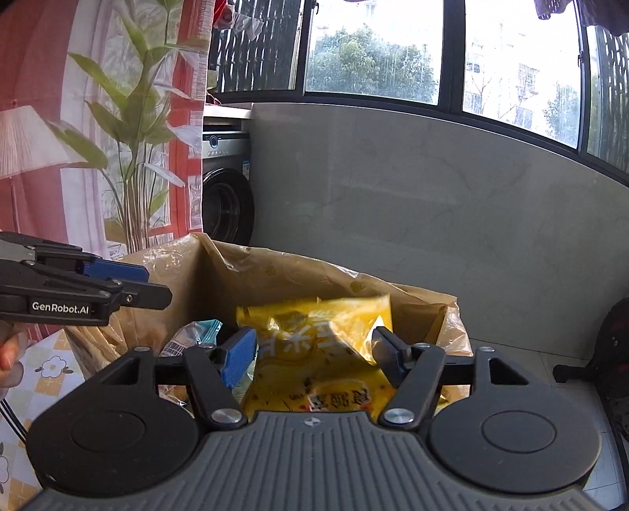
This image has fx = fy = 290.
farther-by pixel (352, 244) vs pixel (363, 373): 48.4 in.
pixel (297, 265)-to-pixel (452, 120) depth gap: 30.7 in.
camera proximity pixel (120, 105) vs pixel (152, 254): Pixel (152, 254).
